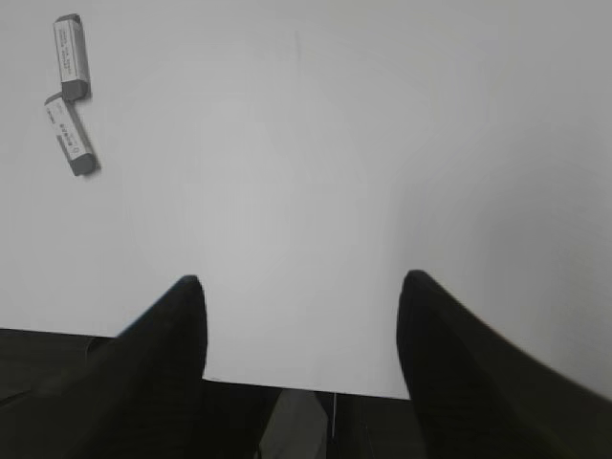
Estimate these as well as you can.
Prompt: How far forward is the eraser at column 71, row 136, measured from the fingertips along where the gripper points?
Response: 9in along the approach axis.

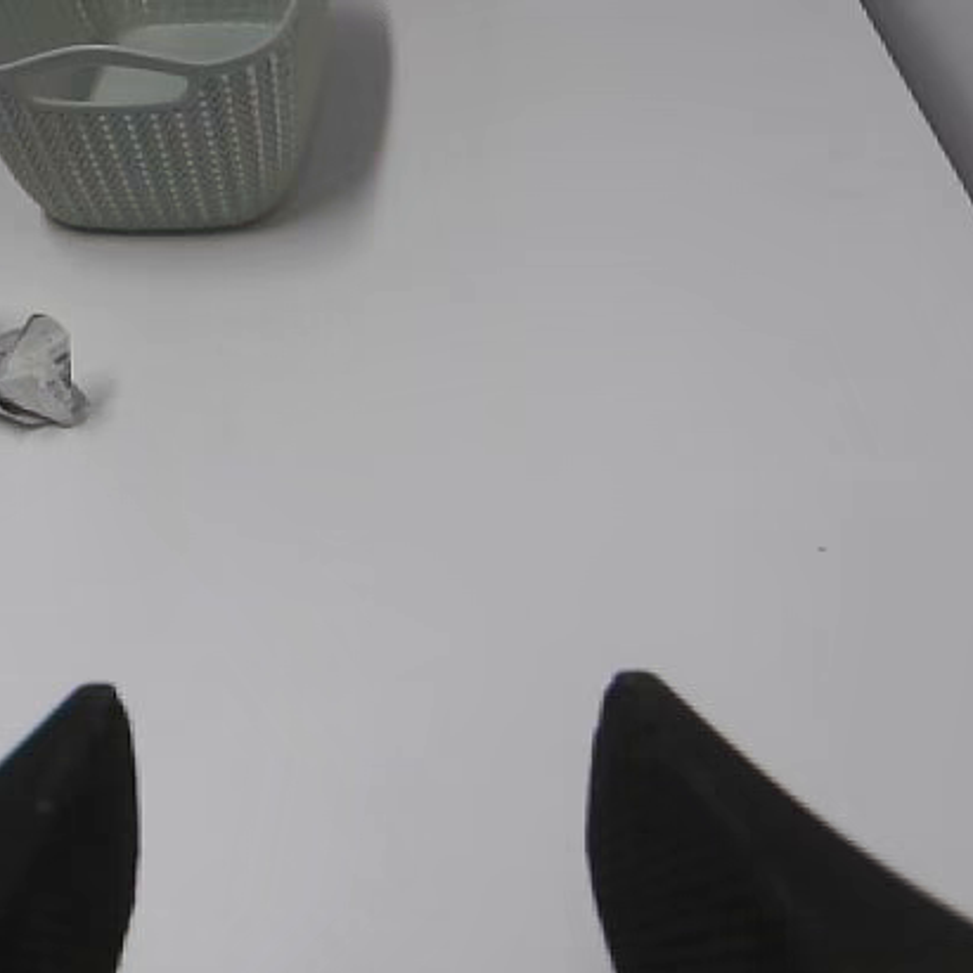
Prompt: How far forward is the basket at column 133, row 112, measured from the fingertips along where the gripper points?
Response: 16in along the approach axis.

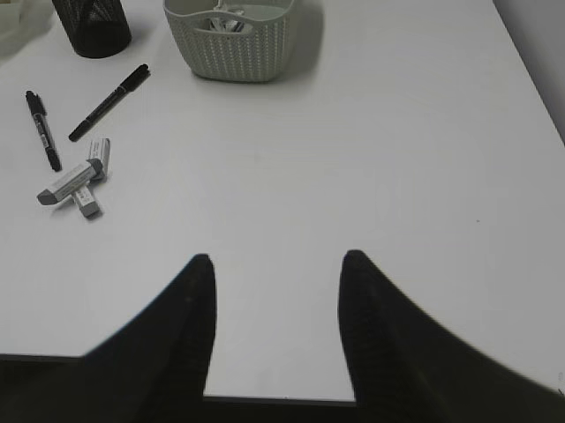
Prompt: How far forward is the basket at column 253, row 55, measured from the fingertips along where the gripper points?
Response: 16in along the approach axis.

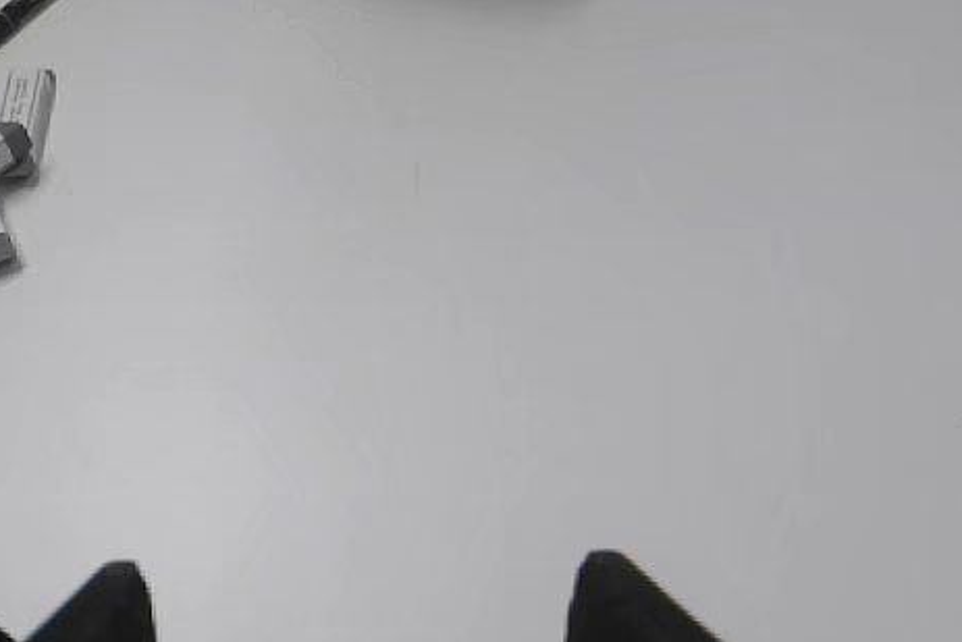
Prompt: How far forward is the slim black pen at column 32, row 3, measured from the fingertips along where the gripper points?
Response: 16in along the approach axis.

